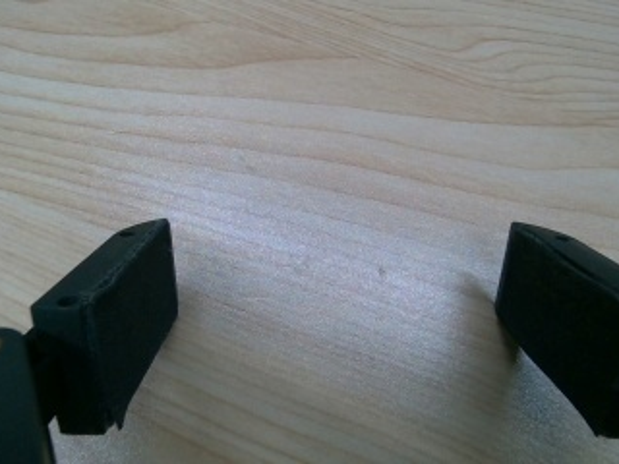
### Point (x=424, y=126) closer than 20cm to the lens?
yep

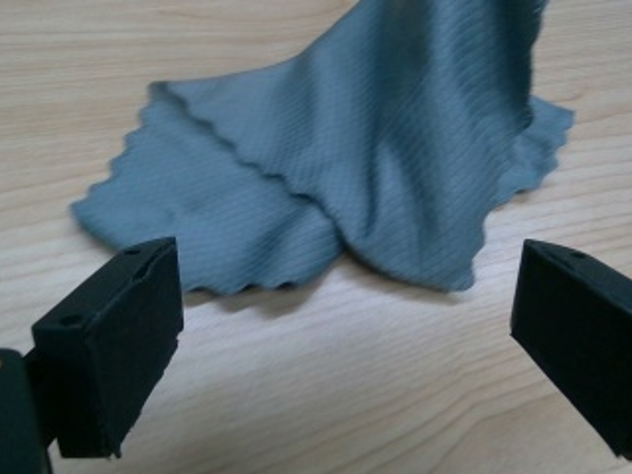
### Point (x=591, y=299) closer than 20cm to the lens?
yep

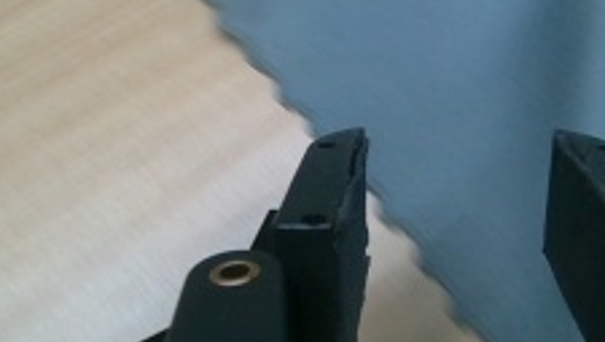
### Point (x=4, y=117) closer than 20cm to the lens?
yep

